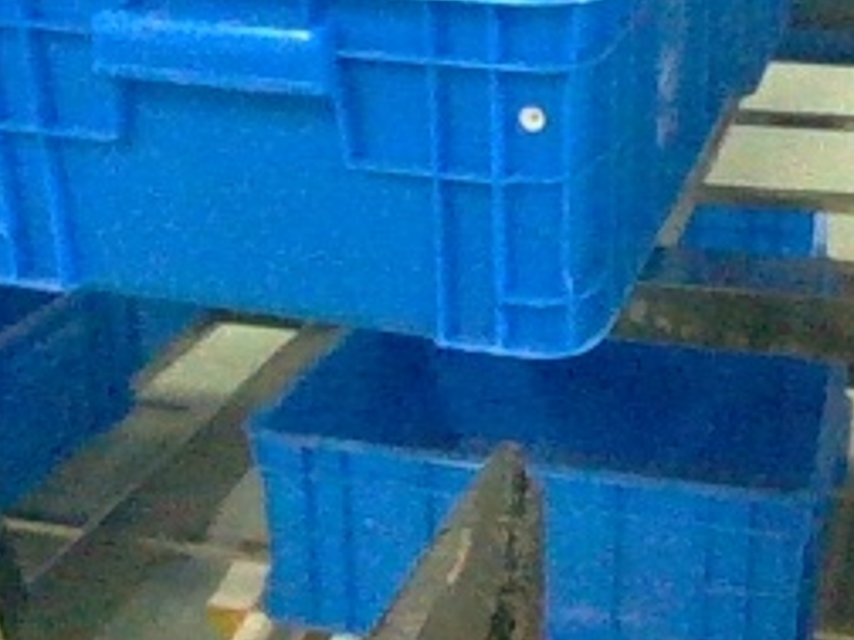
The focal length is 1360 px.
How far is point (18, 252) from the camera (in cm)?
64.5
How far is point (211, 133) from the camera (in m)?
0.587
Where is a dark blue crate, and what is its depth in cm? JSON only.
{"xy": [357, 492], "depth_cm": 99.6}
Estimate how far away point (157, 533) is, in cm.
120.6
